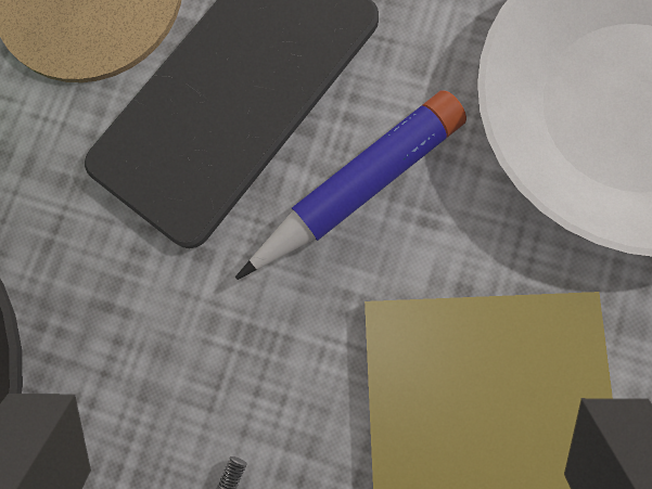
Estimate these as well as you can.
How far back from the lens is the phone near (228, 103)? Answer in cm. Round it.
27cm
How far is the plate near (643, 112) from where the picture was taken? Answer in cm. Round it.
26cm
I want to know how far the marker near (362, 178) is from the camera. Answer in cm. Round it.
25cm
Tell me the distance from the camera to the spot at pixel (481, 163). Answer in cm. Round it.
27cm
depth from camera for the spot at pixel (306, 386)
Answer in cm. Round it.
25cm
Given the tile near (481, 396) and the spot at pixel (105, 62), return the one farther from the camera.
the spot at pixel (105, 62)
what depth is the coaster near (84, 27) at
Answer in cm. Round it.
29cm
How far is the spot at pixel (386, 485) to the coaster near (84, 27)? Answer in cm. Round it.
26cm
